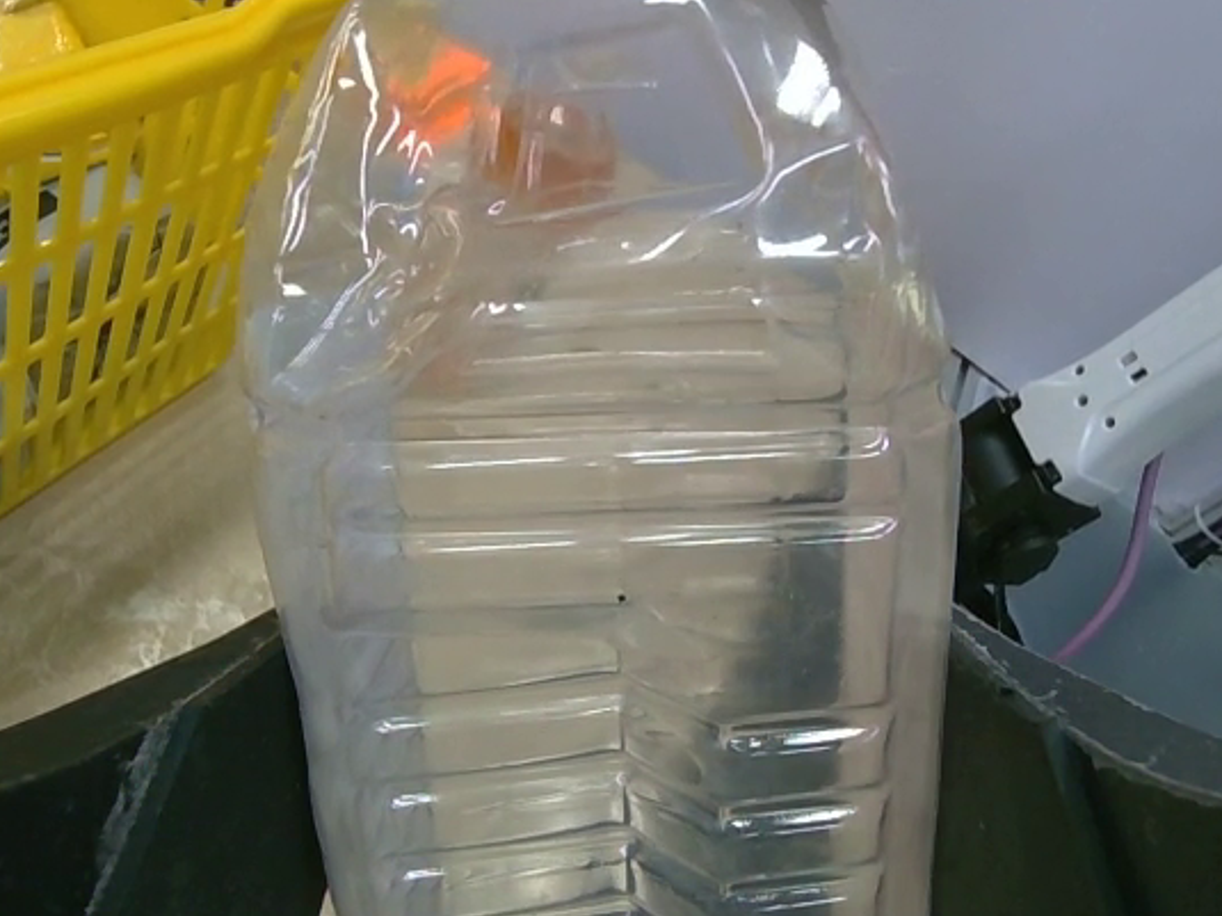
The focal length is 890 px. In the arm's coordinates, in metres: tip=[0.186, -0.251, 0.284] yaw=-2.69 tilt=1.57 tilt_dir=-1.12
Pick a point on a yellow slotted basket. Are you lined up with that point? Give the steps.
Yellow slotted basket: at (94, 172)
Where the gripper would land if lowered vertically: (630, 590)
Gap right in the picture ≈ -0.143 m
Gap up in the picture ≈ 0.156 m
Picture right, in the arm's axes = (cos(yaw), sin(yaw)) = (cos(-2.69), sin(-2.69)) = (-0.900, -0.436)
Picture up, in the arm's axes = (-sin(yaw), cos(yaw)) = (0.436, -0.900)
Move = gap right × picture right + gap up × picture up = -0.143 × (-0.900, -0.436) + 0.156 × (0.436, -0.900) = (0.197, -0.078) m
Goal = tip + move = (0.186, -0.251) + (0.197, -0.078) = (0.383, -0.329) m
Distance to move = √(0.197² + (-0.078)²) = 0.212 m
Lined up (within 0.02 m)? 0.212 ≥ 0.02, so no
